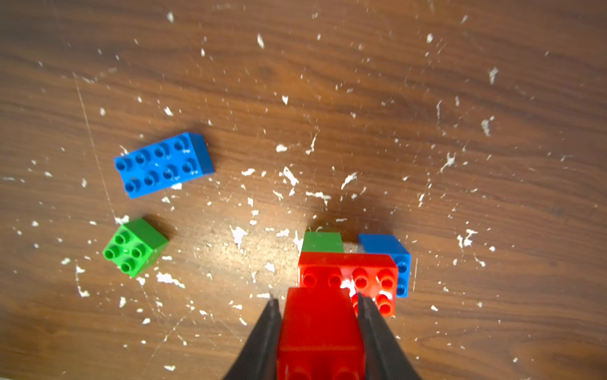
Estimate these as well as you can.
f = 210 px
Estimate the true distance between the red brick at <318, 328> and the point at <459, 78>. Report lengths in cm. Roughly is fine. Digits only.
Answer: 19
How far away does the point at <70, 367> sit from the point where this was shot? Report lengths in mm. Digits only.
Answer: 219
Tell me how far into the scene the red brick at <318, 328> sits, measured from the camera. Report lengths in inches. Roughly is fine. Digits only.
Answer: 3
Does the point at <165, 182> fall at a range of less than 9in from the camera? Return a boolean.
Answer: True
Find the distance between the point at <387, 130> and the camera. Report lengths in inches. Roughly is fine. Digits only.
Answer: 7
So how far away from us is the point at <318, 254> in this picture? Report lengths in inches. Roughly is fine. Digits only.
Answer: 6
